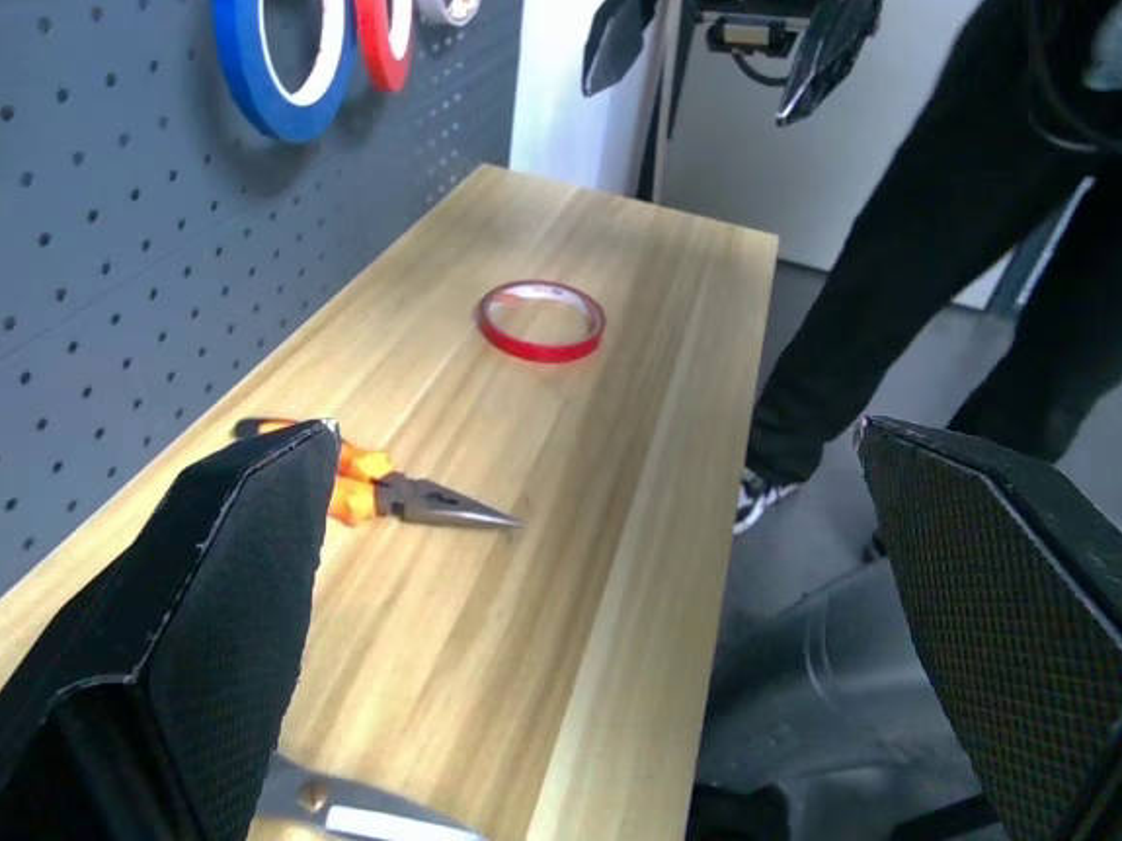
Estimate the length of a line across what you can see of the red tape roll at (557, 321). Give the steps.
Real size ≈ 8.6 cm
Opposite edges: (479, 321), (605, 321)
Size in the image = 605 − 479 = 126 px
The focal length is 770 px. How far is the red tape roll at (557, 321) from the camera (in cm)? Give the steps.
Depth = focal length × real size / size in the image = 770 × 8.6 / 126 = 52.6 cm
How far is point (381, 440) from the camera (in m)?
0.41
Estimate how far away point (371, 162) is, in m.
0.53
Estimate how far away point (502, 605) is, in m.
0.34
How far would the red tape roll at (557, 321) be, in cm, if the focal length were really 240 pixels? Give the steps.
Depth = focal length × real size / size in the image = 240 × 8.6 / 126 = 16.4 cm
